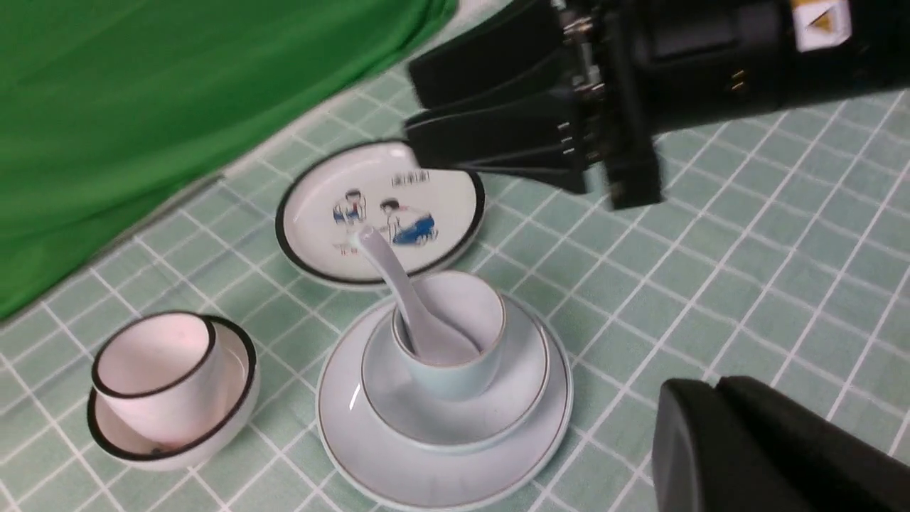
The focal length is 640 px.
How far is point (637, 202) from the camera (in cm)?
22.8
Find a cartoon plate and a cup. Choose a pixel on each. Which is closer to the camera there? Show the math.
Cartoon plate: pixel (365, 185), depth ~ 61.9 cm
Cup: pixel (159, 360), depth ~ 43.9 cm
Comparison: 43.9 < 61.9
Answer: cup
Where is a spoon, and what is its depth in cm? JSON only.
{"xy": [443, 347], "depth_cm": 41.9}
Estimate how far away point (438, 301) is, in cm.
42.9
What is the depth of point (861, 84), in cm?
23.3
